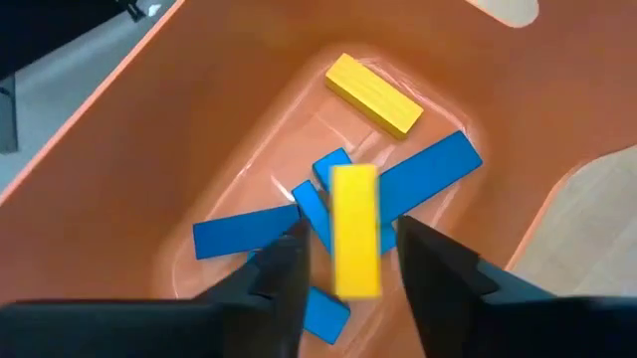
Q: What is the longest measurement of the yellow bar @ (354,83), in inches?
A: My estimate is 2.8 in.
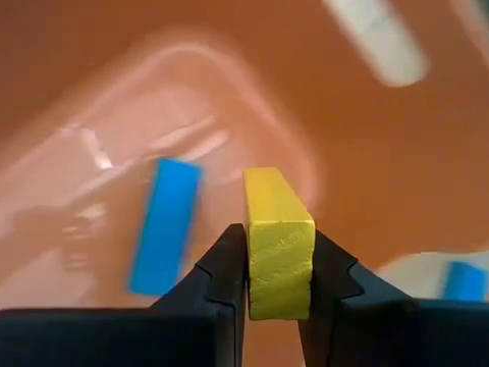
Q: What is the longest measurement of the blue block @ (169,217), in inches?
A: My estimate is 2.9 in.
